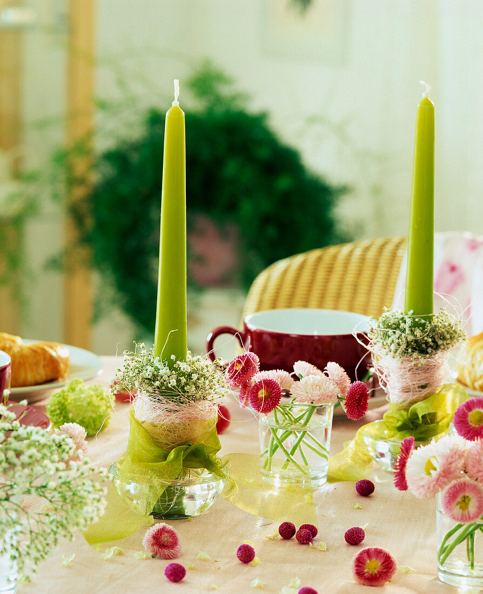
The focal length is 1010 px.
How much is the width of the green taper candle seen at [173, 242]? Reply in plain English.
0.018 meters
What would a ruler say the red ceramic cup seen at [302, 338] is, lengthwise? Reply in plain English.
close to 0.152 meters
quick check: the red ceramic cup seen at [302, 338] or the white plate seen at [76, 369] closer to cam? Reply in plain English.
The red ceramic cup.
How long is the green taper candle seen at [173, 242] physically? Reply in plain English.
I'd guess 0.222 meters.
